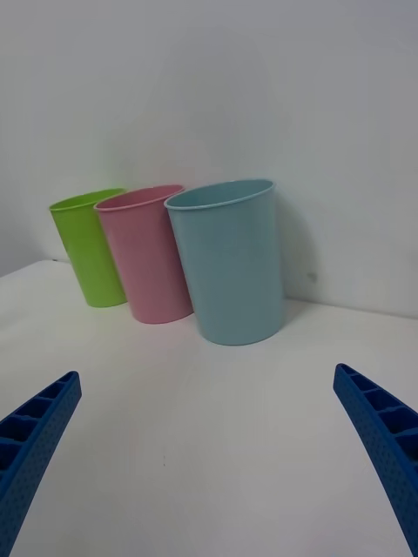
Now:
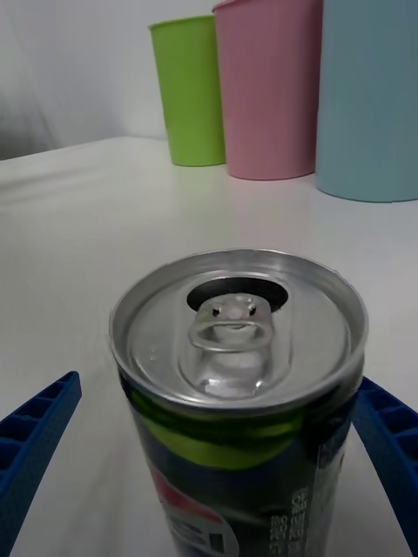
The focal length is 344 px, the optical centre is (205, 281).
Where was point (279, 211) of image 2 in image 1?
[166, 367]
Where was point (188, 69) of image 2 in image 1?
[85, 238]
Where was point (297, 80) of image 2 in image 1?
[167, 254]
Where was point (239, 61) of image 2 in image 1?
[120, 245]
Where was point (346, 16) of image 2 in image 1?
[181, 235]
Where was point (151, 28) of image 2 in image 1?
[51, 211]
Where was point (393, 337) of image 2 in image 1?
[220, 507]
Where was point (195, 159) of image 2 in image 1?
[105, 301]
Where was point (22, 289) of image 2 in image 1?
out of view
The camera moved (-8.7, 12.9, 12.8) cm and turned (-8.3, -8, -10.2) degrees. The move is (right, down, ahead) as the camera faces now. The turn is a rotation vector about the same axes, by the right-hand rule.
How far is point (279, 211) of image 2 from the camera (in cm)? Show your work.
Match in image 1: (166, 367)
Lens distortion: small
Without the rotation = (166, 367) rotated by (8.3, 8, 10.2) degrees = (205, 312)
Shift in y = 312 − 211 = 101 px
Pixels from centre = 312 − 281 = 31 px
Depth = (focal length × move down − pixels from centre × move ahead) ÷ shift = (344 × 12.9 − 31 × 12.8) ÷ 101 = (4437.6 − 396.8) ÷ 101 = 4040.8 ÷ 101 = 40.0 cm
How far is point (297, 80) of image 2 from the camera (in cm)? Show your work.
Match in image 1: (167, 254)
Lens distortion: small
Without the rotation = (167, 254) rotated by (8.3, 8, 10.2) degrees = (225, 201)
Shift in y = 201 − 80 = 121 px
Pixels from centre = 201 − 281 = -80 px
Depth = (focal length × move down − pixels from centre × move ahead) ÷ shift = (344 × 12.9 − (-80) × 12.8) ÷ 121 = (4437.6 − (-1024)) ÷ 121 = 5461.6 ÷ 121 = 45.1 cm
